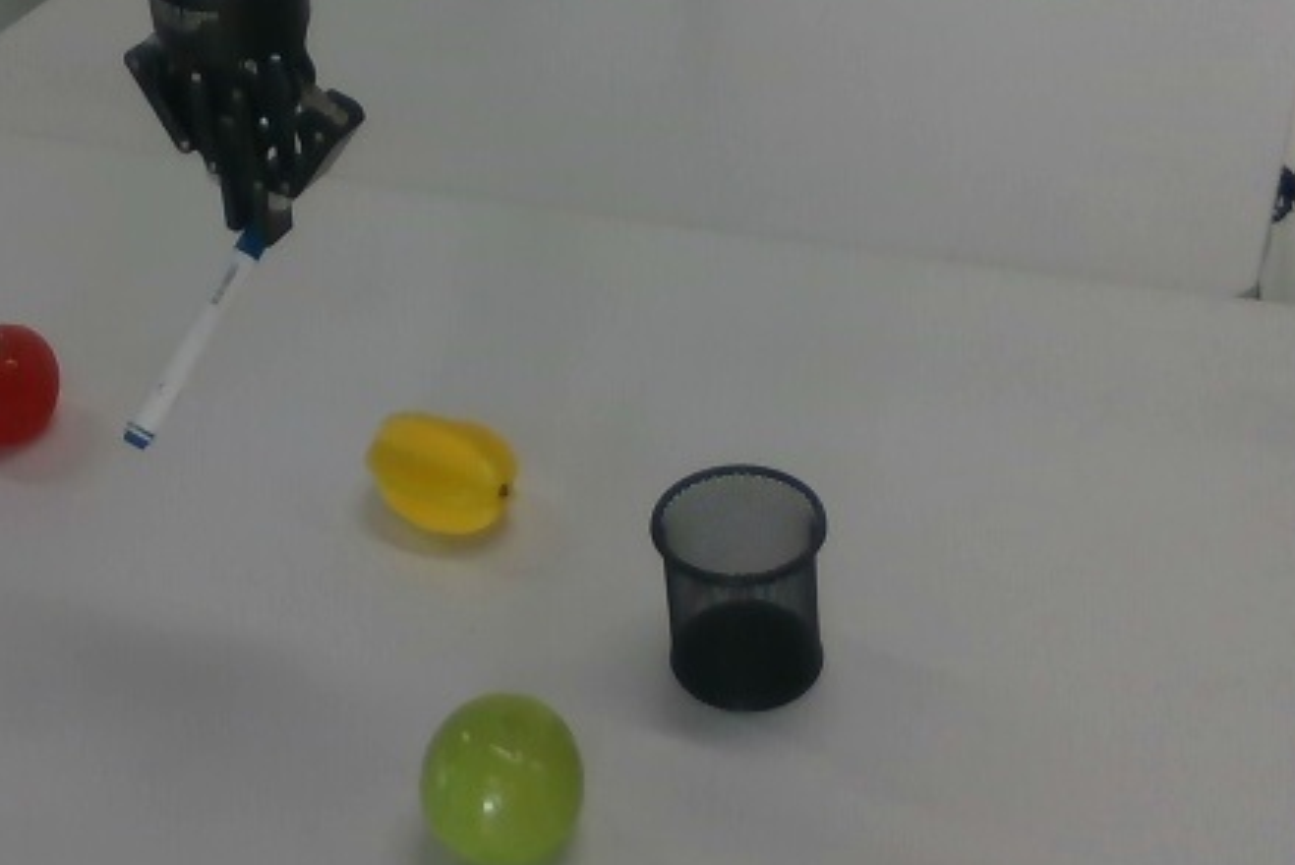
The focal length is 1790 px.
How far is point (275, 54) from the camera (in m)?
0.829
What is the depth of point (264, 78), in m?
0.844
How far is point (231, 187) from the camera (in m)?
0.914
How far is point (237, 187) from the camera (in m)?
0.919
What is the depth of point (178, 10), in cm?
80.9
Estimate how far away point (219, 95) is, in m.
0.871
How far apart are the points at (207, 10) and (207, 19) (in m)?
0.005
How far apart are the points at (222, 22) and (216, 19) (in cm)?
0.3
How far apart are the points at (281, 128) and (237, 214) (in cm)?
6.5
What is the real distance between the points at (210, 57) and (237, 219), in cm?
13.0
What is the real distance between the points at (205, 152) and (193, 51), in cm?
9.2
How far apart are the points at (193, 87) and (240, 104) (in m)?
0.029
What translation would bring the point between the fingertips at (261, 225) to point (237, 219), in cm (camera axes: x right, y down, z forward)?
-1.2, -0.3, -0.6
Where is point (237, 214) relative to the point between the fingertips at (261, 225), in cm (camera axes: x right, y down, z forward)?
-1.1, -0.6, -0.8
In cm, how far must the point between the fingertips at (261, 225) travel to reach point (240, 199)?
1.9
